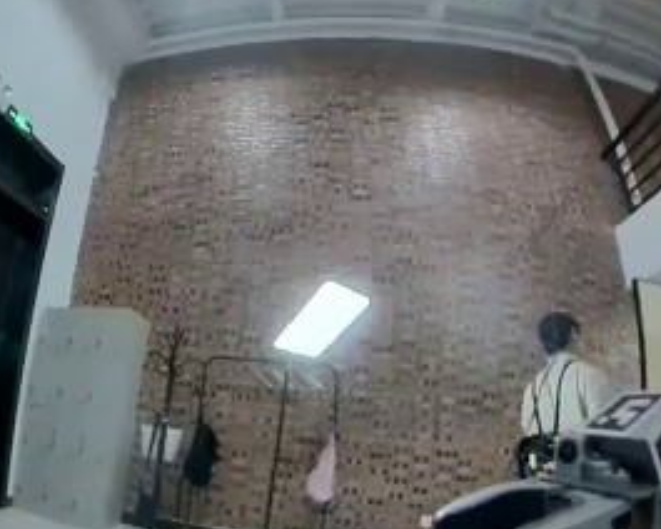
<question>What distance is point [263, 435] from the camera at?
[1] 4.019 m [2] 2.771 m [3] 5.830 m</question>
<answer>[2] 2.771 m</answer>
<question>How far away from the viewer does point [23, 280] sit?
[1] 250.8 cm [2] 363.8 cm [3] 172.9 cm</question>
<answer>[1] 250.8 cm</answer>
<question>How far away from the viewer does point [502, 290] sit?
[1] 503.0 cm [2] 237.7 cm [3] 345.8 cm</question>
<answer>[3] 345.8 cm</answer>
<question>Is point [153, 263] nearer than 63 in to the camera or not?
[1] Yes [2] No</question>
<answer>[2] No</answer>
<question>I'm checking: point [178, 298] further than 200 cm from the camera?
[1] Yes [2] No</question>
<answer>[1] Yes</answer>
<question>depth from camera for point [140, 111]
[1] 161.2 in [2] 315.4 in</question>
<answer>[1] 161.2 in</answer>
